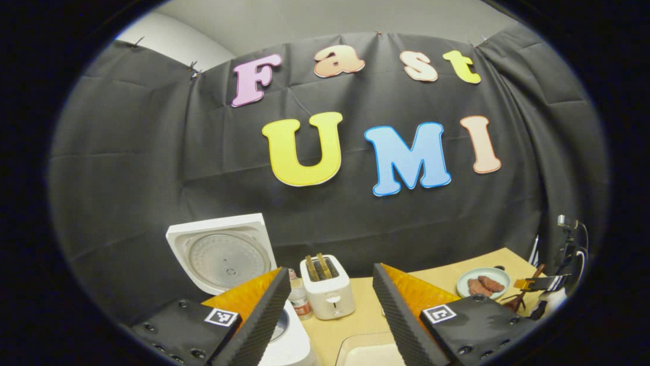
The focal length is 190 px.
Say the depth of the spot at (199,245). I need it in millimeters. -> 358 millimeters
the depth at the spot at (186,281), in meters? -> 0.663 meters
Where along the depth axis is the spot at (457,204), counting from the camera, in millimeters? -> 725 millimeters
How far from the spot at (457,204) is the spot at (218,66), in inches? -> 66.6 inches
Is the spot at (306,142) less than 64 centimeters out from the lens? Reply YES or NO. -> NO
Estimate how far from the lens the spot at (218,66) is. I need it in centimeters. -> 88.7 centimeters
